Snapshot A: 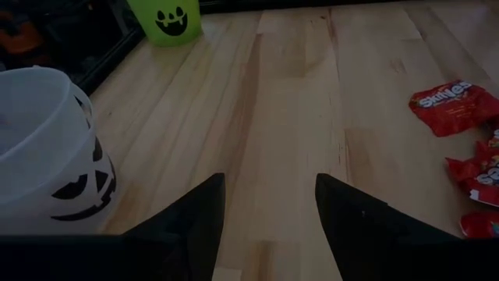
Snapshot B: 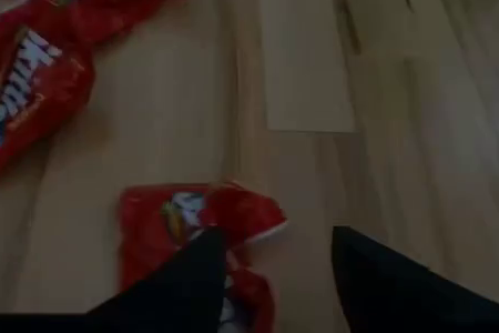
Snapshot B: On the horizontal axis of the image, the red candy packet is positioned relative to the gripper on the left.
